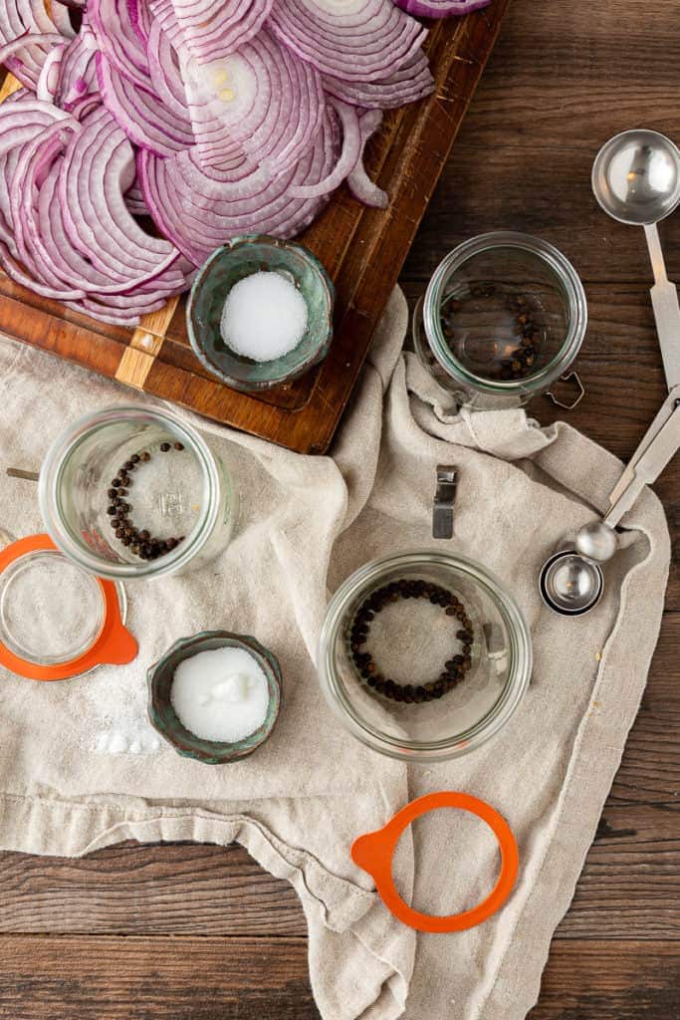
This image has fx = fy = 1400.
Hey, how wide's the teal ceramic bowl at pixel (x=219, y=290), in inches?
Roughly 2.9 in

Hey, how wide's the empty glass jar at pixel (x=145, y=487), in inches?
Roughly 3.6 in

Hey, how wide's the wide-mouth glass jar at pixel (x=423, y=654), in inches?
Roughly 4.4 in

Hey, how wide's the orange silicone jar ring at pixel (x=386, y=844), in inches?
Roughly 3.5 in

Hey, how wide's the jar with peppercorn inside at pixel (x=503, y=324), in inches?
Roughly 3.5 in

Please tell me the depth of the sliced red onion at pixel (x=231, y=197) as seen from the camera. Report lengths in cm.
Roughly 71.0 cm

